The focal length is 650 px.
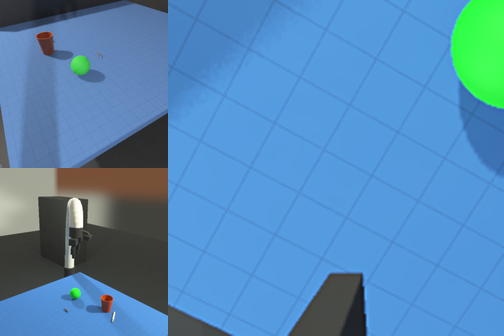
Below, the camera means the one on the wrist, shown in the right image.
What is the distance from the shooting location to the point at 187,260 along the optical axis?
44.9 cm

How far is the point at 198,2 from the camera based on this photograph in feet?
1.28

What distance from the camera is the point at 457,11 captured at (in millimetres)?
360

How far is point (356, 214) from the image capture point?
1.364 feet
